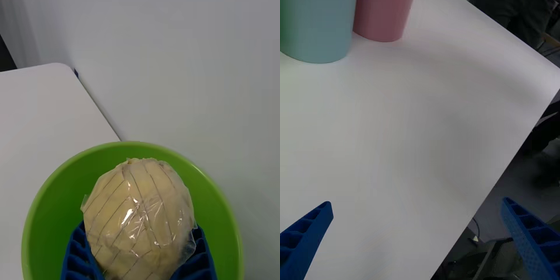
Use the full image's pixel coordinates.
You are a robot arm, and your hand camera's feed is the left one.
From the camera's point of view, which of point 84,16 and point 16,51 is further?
point 16,51

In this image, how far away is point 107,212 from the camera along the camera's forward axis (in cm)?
10.0

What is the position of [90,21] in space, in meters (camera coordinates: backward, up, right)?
(-0.471, 0.239, -0.101)

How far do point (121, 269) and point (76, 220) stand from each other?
5.77 inches

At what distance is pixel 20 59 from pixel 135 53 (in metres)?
1.33

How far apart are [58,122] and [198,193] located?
38.2 cm

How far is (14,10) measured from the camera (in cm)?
109.3

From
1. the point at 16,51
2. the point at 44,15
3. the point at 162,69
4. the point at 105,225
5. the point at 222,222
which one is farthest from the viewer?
the point at 16,51

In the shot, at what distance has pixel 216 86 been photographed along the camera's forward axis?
0.856 feet

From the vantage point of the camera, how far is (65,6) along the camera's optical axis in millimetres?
557

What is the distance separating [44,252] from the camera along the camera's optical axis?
0.17 m

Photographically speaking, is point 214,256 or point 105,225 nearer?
point 105,225

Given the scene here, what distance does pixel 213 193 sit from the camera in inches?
8.01

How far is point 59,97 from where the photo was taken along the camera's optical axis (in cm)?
55.3

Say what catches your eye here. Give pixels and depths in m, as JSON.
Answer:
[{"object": "green bin", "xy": [47, 198], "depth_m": 0.178}, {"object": "trash", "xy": [137, 226], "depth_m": 0.094}]

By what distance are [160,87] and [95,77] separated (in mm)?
243

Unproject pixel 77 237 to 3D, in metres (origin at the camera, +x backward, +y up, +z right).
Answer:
(-0.115, -0.050, -0.032)

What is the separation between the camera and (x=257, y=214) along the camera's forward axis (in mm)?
261
